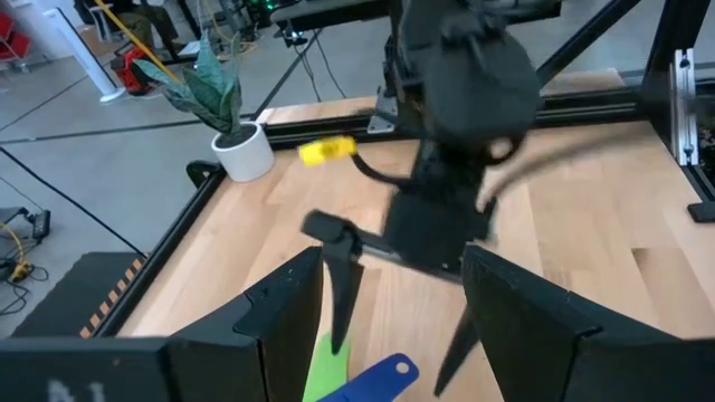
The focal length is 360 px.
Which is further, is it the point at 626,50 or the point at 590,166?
the point at 626,50

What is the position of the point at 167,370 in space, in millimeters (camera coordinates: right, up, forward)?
(-19, -16, 36)

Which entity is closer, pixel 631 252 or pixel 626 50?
pixel 631 252

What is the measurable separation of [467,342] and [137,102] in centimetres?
468.3

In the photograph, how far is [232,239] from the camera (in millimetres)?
578

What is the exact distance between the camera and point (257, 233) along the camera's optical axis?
1.883ft

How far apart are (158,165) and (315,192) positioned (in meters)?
2.62

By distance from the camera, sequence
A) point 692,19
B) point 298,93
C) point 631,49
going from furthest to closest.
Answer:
point 298,93 > point 631,49 > point 692,19

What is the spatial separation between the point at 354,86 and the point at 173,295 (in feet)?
8.39

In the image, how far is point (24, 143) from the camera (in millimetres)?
3762

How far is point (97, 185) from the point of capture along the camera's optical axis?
2734 mm

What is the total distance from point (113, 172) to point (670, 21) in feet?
10.95

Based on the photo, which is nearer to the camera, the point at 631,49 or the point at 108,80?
the point at 631,49

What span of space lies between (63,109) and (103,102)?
1.890 feet

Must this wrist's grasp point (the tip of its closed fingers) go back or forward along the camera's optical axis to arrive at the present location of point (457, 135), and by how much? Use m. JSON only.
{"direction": "forward", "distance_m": 0.090}

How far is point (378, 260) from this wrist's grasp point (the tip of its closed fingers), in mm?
373

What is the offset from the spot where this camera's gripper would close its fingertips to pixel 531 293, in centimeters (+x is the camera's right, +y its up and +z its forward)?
(2.5, 0.1, -3.6)

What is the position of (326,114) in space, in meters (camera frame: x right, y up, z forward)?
(-0.073, 0.195, 0.784)

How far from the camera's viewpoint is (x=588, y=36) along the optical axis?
0.49 m

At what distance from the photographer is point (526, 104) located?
7.73 inches

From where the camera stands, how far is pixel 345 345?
39.3 centimetres

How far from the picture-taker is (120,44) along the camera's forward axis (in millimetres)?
4477

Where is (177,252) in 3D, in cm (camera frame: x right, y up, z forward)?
(-29.7, -7.8, 58.4)

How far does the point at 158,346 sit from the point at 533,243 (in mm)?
469

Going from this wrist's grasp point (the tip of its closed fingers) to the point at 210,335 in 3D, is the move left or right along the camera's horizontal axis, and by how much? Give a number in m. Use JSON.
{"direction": "left", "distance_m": 0.034}

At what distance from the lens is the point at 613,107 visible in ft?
1.88

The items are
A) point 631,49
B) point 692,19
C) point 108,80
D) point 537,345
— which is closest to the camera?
point 537,345
